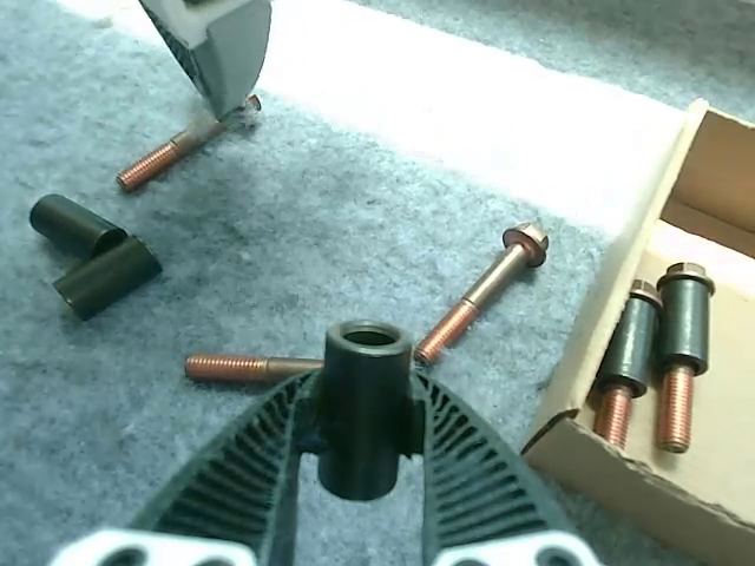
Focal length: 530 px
Query: If one arm comes in from the left edge of the photo and another from the right, which arm is nearer to the loose bolt near x=254, y=367, right or left?
Result: Left.
Query: Comparing closeness to the camera, which of these claims is a mistake: the loose bolt near x=254, y=367 is nearer or the dark sleeve near x=367, y=412 is nearer?
Result: The loose bolt is nearer.
Query: If the loose bolt near x=254, y=367 and the dark sleeve near x=367, y=412 were towed in a line straight toward the camera, would the dark sleeve near x=367, y=412 be in front?
Result: Yes.
